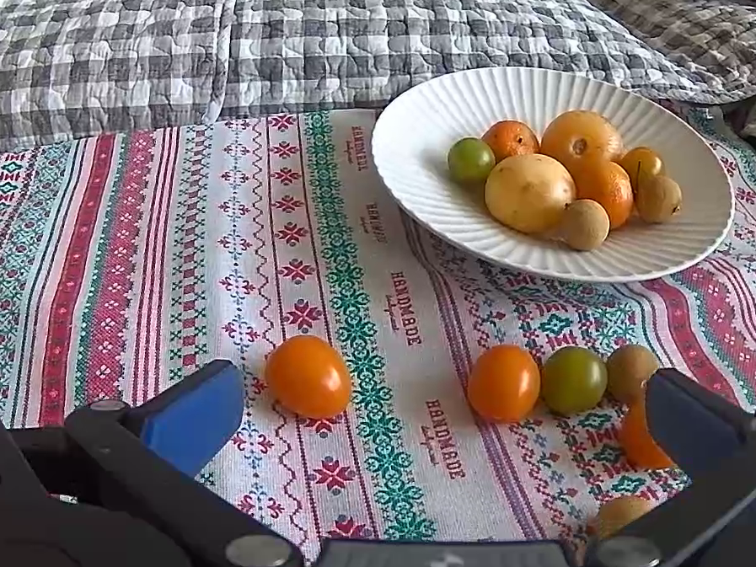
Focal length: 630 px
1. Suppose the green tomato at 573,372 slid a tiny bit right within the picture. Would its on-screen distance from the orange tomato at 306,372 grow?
yes
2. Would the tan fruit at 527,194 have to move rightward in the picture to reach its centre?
no
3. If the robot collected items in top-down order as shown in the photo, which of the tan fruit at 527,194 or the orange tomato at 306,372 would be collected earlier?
the tan fruit
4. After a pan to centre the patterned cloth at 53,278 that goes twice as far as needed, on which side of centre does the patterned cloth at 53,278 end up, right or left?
right
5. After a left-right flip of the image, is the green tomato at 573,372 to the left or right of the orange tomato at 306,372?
left
